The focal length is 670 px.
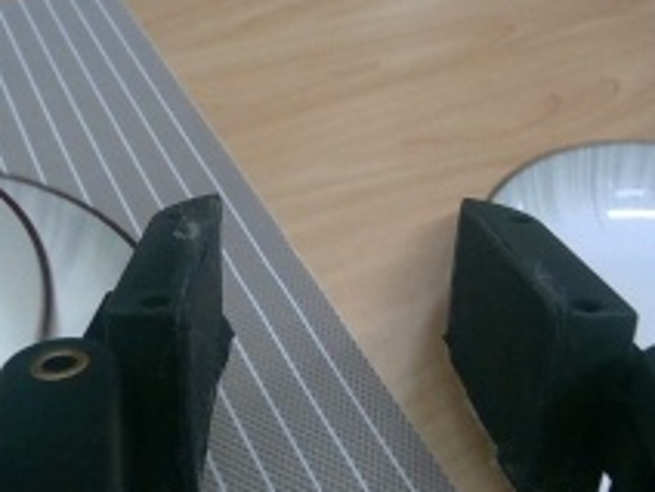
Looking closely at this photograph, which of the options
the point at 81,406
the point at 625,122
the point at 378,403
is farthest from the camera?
the point at 625,122

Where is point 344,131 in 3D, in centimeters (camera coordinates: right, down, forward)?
(0.7, -5.3, 31.3)

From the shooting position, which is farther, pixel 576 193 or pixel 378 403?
pixel 576 193

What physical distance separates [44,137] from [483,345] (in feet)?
0.799

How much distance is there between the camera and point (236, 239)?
0.260 meters

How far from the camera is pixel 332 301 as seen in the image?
248 millimetres

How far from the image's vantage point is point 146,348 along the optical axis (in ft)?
0.241

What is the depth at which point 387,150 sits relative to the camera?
0.309 m

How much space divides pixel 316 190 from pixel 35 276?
152mm

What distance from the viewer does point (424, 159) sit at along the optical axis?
1.010 ft

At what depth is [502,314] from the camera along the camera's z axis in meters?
0.089

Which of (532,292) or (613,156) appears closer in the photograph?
(532,292)

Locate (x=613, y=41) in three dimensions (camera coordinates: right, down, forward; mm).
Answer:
(165, -119, 400)

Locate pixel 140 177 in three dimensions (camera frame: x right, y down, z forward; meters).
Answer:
(-0.078, -0.028, 0.274)

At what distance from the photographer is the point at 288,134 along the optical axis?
305mm

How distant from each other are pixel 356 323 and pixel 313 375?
28 mm

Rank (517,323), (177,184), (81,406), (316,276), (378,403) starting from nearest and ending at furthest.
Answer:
1. (81,406)
2. (517,323)
3. (378,403)
4. (316,276)
5. (177,184)

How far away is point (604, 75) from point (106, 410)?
37.4cm

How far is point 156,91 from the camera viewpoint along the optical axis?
0.313m

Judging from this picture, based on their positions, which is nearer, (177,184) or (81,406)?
(81,406)

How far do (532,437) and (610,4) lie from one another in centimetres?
42.0

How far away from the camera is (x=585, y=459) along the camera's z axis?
3.17 inches

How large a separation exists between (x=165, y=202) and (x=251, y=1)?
165 millimetres
